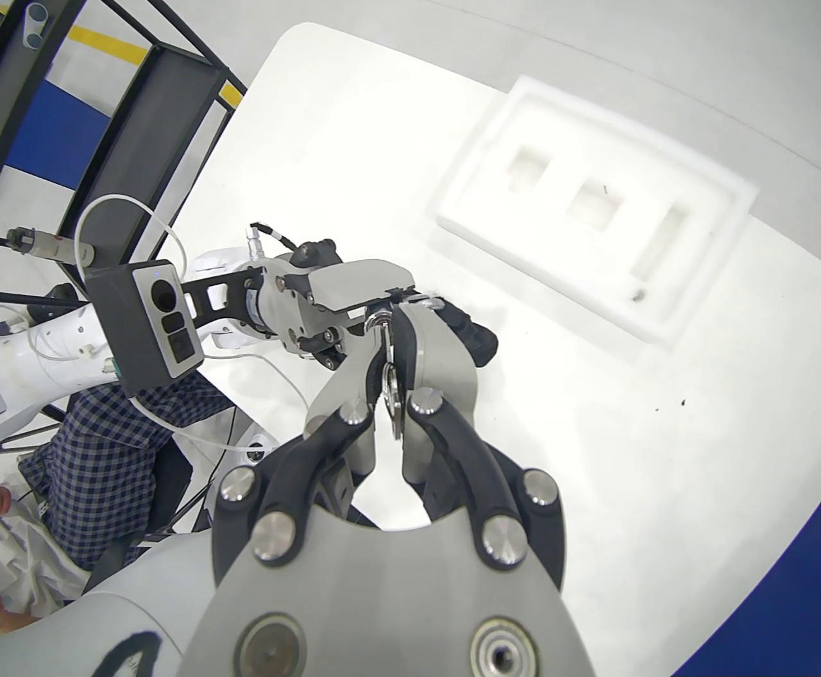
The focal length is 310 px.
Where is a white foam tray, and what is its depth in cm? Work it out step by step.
Pixel: (597, 205)
Endpoints: (479, 138), (717, 272)
Apparent span = √((717 − 479)² + (272 − 138)²) = 273 px
Physical span ≈ 31.6 cm
Depth = focal length × physical span / apparent span = 310 × 31.6 / 273 = 35.9 cm
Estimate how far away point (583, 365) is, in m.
0.37
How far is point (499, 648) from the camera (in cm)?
4.2
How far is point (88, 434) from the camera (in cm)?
53.5
